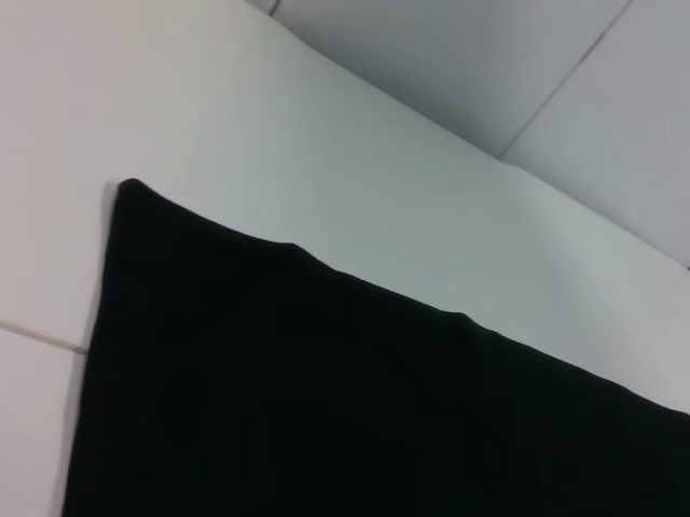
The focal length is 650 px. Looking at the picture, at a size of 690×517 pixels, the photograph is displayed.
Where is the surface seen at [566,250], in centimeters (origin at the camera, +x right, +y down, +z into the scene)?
(25.8, -1.4, 74.4)

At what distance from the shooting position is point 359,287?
426 mm

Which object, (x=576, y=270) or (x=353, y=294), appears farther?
(x=576, y=270)

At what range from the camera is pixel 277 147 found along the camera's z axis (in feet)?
1.691

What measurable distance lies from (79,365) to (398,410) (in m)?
0.167

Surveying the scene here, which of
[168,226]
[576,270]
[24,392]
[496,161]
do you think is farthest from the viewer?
[496,161]

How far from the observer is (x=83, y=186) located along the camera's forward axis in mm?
347

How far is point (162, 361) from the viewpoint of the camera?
0.935 feet

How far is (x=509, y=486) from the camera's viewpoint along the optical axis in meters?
0.360

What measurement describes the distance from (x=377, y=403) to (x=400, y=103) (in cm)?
53.2

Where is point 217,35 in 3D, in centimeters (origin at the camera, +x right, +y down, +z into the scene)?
(-11.2, -21.3, 61.7)

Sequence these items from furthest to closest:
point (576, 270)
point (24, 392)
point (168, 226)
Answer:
1. point (576, 270)
2. point (168, 226)
3. point (24, 392)

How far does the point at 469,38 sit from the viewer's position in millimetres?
828

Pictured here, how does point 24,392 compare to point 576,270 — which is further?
point 576,270

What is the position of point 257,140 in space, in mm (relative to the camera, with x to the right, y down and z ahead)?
(-62, -94, 503)

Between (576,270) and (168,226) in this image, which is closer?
(168,226)

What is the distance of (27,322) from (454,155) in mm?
589

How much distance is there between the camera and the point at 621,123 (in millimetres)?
895

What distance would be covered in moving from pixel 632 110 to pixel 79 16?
2.320ft

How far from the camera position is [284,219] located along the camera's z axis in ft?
1.435

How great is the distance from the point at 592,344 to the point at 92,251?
1.452 feet

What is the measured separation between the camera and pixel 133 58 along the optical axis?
1.585 feet

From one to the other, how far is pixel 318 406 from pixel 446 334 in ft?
0.492
